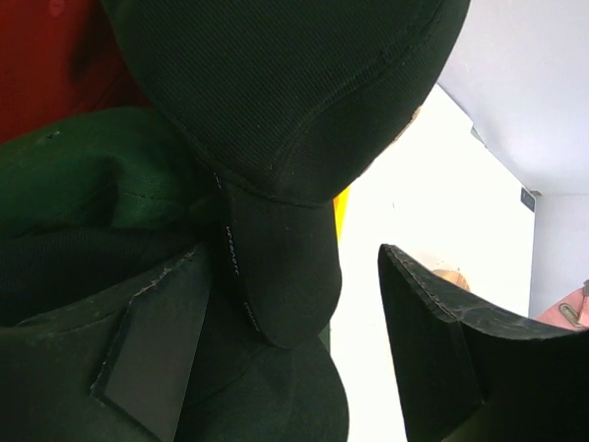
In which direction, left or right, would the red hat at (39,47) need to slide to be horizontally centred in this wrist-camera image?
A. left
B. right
B
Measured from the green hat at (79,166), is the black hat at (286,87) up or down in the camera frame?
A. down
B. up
B
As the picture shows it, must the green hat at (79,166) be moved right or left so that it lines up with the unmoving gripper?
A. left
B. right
B
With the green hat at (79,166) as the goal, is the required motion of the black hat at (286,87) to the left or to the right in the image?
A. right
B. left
B
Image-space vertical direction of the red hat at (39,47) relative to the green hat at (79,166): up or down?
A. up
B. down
A
